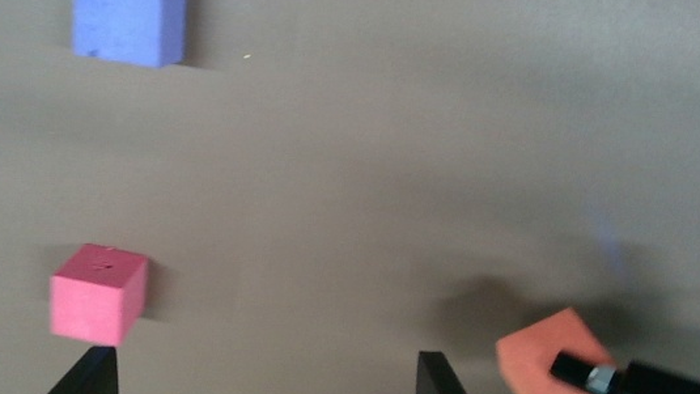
Q1. Let me know whether the pinkish-red cube at (97, 292) exceeds 14 centimeters in width.
(a) Yes (b) No
A1. (b) No

Q2. please estimate depth for the orange block at (543, 368)
(a) 38 centimeters (b) 83 centimeters
A2. (a) 38 centimeters

Q3. If you measured straight from the orange block at (543, 368) to the purple cube at (128, 15) with a ruler, what would you get?
(a) 19 centimeters (b) 39 centimeters
A3. (b) 39 centimeters

